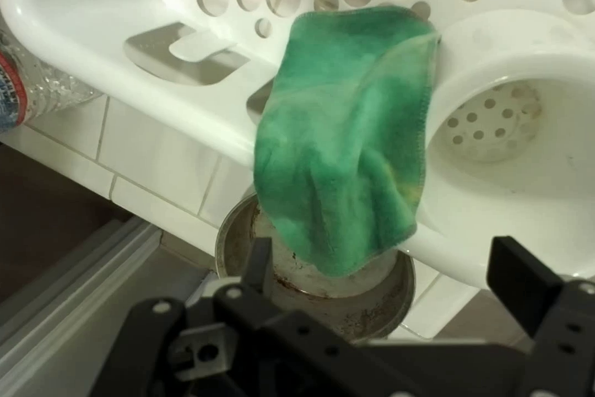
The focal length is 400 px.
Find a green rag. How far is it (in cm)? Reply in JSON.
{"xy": [337, 143], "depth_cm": 18.9}
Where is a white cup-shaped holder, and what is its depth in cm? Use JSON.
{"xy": [536, 121], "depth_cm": 27.2}
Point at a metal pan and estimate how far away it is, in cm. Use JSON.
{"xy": [349, 309], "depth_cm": 36.9}
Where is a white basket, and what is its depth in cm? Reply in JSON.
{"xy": [117, 82], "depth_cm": 21.2}
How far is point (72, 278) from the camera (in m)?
1.181
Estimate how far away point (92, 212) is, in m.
1.477
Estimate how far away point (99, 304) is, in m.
1.215
